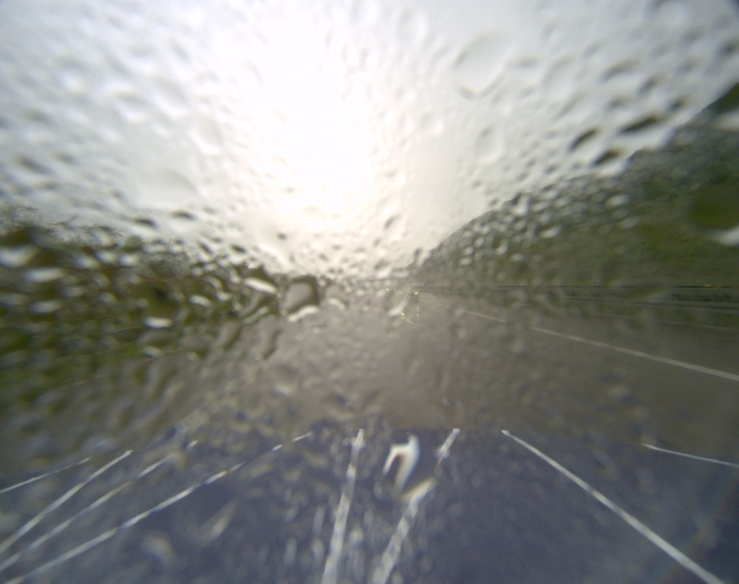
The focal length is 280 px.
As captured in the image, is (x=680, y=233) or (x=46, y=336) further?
(x=680, y=233)

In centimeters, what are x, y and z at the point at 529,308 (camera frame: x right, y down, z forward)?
(1013, 106, 1802)

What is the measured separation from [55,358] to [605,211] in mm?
91106

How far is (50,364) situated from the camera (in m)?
4.71

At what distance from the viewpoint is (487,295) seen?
24413 mm

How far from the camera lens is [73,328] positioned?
29.9 feet

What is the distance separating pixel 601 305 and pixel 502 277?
6769cm

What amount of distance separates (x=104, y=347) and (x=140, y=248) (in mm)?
14836

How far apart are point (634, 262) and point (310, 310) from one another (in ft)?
148

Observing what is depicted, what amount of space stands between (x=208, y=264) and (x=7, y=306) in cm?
1621

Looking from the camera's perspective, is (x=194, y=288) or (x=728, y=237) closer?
(x=194, y=288)

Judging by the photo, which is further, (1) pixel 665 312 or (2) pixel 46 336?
(1) pixel 665 312

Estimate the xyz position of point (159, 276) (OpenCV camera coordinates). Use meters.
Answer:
(-13.26, -0.94, 17.15)

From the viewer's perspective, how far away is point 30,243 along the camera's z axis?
1169 cm

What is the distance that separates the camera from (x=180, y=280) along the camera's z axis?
18463 mm

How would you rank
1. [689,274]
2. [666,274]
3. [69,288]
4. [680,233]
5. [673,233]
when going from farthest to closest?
[673,233] → [680,233] → [666,274] → [689,274] → [69,288]

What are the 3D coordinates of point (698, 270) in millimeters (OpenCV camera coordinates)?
(33124, -2210, 29145)

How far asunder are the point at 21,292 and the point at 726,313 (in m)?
22.1

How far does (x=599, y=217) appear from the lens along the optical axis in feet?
228

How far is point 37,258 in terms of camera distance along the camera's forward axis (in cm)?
1153

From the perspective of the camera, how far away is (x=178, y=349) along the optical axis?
8012 mm

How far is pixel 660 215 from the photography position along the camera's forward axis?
5256 cm

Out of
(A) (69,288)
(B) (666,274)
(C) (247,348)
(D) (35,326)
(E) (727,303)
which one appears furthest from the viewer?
(B) (666,274)
